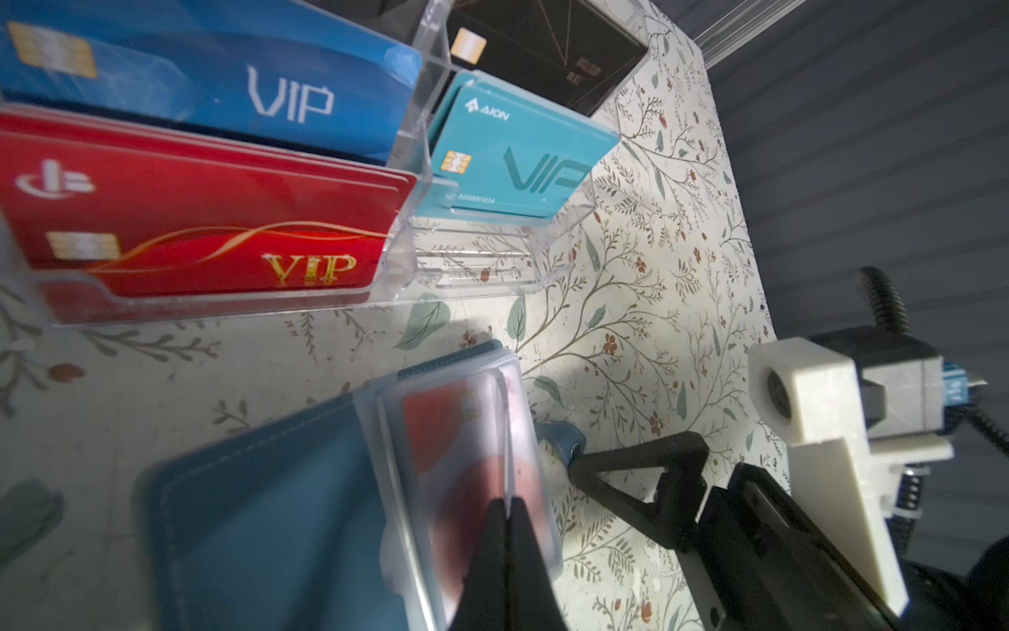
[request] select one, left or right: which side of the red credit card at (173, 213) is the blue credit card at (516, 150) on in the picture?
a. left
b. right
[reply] b
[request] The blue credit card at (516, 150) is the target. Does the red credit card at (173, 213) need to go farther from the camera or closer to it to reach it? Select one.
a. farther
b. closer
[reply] a
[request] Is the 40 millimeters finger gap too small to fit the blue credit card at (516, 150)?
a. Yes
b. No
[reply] a
